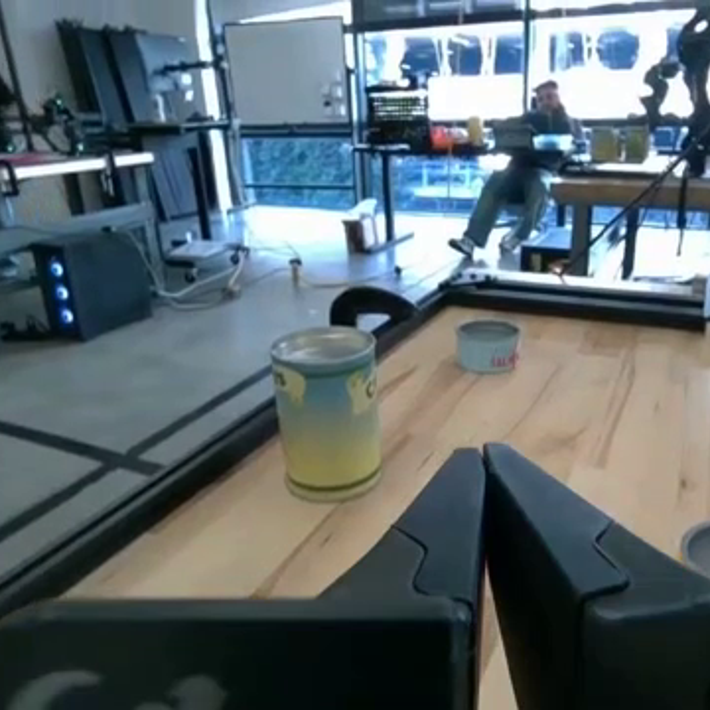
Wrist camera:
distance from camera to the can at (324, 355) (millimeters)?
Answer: The camera is 397 millimeters from the can at (324, 355).
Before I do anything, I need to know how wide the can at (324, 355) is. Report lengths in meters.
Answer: I'd estimate 0.06 meters.
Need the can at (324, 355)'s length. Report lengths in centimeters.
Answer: It's about 11 centimeters long.
